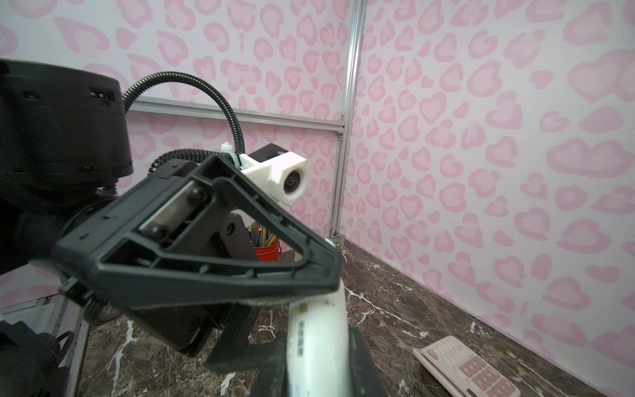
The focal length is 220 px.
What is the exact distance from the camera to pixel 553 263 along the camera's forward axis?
0.45m

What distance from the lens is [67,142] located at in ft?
0.39

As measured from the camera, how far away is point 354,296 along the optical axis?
22.00 inches

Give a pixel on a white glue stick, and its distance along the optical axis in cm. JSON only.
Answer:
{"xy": [318, 337], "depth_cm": 7.9}

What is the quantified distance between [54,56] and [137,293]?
59.7cm

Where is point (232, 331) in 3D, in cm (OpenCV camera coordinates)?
(-5.1, 7.6, 13.6)

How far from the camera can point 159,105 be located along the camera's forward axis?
485 mm

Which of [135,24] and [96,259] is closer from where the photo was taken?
[96,259]

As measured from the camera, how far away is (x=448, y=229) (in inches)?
23.61

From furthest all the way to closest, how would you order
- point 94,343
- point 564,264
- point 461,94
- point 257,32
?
1. point 257,32
2. point 461,94
3. point 564,264
4. point 94,343

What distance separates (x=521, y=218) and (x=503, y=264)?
0.10m

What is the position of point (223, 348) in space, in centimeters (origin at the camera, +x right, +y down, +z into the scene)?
(-5.4, 8.2, 13.0)

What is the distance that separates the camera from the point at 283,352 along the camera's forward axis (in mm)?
77

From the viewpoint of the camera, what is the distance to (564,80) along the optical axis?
0.42 meters

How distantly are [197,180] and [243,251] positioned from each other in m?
0.07

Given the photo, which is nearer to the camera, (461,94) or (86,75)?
(86,75)

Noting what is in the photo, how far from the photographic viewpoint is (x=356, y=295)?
0.56 metres

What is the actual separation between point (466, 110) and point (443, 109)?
0.183 feet
